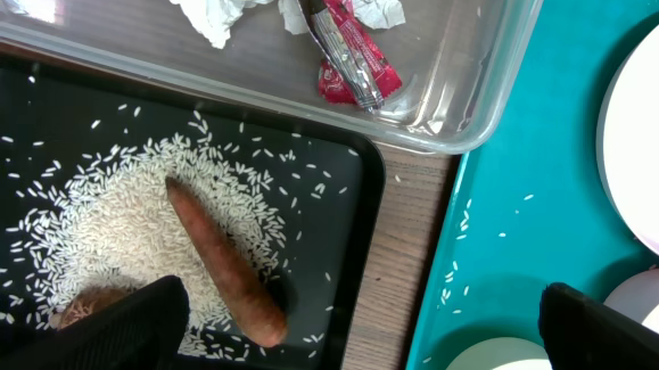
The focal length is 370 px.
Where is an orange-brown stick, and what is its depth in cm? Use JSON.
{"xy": [256, 313], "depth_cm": 22.9}
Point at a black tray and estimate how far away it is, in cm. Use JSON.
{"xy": [57, 101], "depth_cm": 23.4}
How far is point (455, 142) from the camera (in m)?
0.152
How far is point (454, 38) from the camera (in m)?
0.248
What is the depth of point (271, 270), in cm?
25.4
